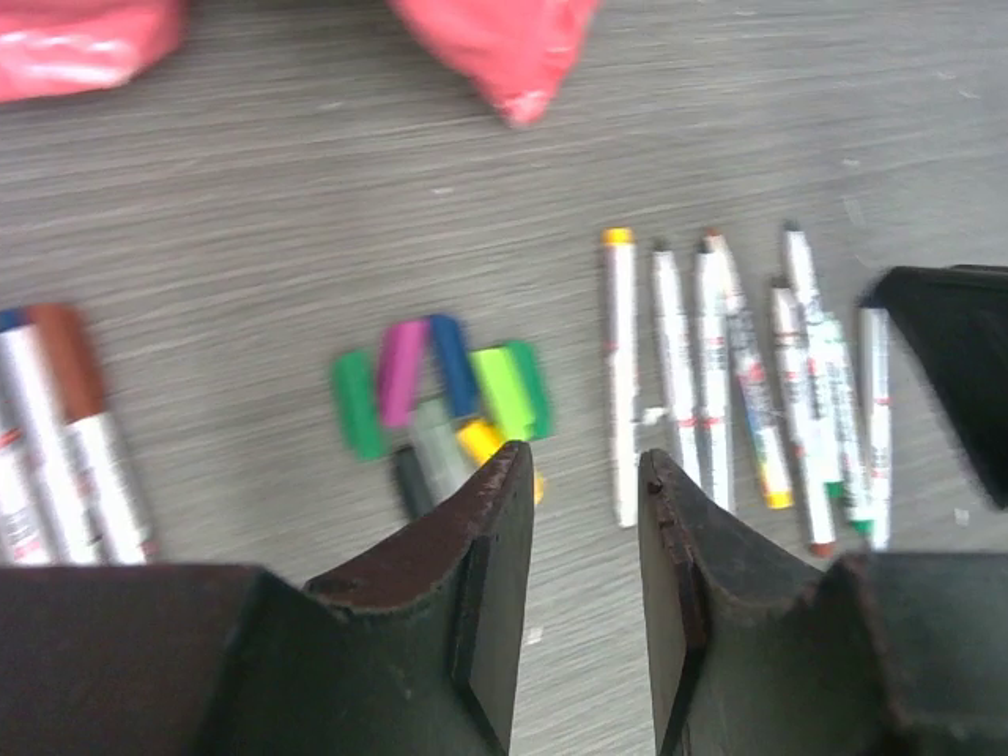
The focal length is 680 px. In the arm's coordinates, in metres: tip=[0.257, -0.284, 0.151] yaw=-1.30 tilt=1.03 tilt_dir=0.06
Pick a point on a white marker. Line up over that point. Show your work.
White marker: at (619, 243)
Where the gripper would land: (476, 463)
Error right in the picture ≈ 0.058 m
Error up in the picture ≈ 0.095 m
Picture right, in the arm's axes = (cos(yaw), sin(yaw)) = (cos(-1.30), sin(-1.30)) = (0.267, -0.964)
Picture up, in the arm's axes = (-sin(yaw), cos(yaw)) = (0.964, 0.267)
Move = error right · picture right + error up · picture up = 0.058 · (0.267, -0.964) + 0.095 · (0.964, 0.267) = (0.107, -0.031) m
New position = tip + move = (0.257, -0.284) + (0.107, -0.031) = (0.364, -0.315) m
Length of the move = √(0.107² + (-0.031)²) = 0.111 m
Lined up before the move (within 0.02 m)? 0.111 ≥ 0.02, so no
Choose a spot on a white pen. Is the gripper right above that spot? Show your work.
White pen: at (796, 381)
Where the gripper would land: (476, 463)
Error right in the picture ≈ 0.147 m
Error up in the picture ≈ 0.038 m
Picture right, in the arm's axes = (cos(yaw), sin(yaw)) = (cos(-1.30), sin(-1.30)) = (0.267, -0.964)
Picture up, in the arm's axes = (-sin(yaw), cos(yaw)) = (0.964, 0.267)
Move = error right · picture right + error up · picture up = 0.147 · (0.267, -0.964) + 0.038 · (0.964, 0.267) = (0.076, -0.132) m
New position = tip + move = (0.257, -0.284) + (0.076, -0.132) = (0.333, -0.416) m
Length of the move = √(0.076² + (-0.132)²) = 0.152 m
Lined up (within 0.02 m)? 0.152 ≥ 0.02, so no
